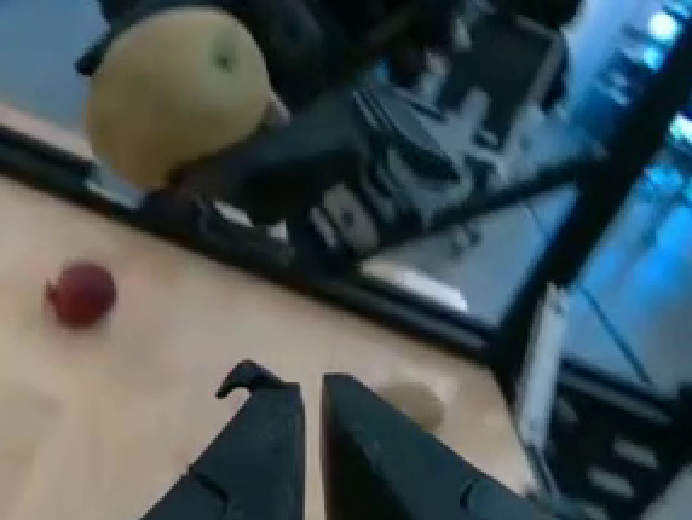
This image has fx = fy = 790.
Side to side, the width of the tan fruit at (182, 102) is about 6.0 centimetres.
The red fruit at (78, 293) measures 5.0 centimetres across.
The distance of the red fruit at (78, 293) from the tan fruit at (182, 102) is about 35.2 centimetres.
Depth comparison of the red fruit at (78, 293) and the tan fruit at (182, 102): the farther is the red fruit.
